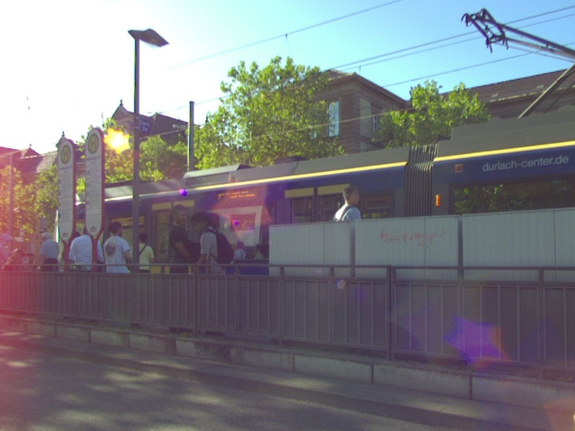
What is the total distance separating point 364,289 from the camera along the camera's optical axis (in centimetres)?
567

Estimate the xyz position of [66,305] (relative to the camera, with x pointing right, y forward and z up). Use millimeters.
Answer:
(-3692, 9050, -1466)

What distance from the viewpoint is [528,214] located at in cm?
483

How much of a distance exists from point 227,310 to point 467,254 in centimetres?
303

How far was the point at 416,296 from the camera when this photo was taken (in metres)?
5.32

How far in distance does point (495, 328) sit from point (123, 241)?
261 inches

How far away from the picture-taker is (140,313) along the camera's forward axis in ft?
25.9

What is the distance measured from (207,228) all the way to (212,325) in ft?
4.04

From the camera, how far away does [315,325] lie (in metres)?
5.97

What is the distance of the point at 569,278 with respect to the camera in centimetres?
461

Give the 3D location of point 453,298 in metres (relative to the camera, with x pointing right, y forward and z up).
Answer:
(1.56, 5.10, -0.77)

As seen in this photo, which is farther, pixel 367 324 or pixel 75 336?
pixel 75 336

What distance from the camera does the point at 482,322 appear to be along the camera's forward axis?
16.2 ft

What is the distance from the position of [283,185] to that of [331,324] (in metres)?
5.55

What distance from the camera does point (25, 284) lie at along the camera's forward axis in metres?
9.93

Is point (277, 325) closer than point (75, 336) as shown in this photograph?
Yes

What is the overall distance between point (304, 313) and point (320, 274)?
0.46m

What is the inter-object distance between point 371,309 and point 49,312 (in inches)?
248

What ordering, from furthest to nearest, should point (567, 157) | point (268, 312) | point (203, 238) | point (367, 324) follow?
1. point (567, 157)
2. point (203, 238)
3. point (268, 312)
4. point (367, 324)

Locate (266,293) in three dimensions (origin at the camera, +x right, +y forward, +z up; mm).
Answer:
(-257, 6486, -906)

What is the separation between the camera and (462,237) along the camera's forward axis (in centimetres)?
519

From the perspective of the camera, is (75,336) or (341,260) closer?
(341,260)

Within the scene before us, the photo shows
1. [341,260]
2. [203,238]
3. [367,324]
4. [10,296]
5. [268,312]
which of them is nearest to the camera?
[367,324]
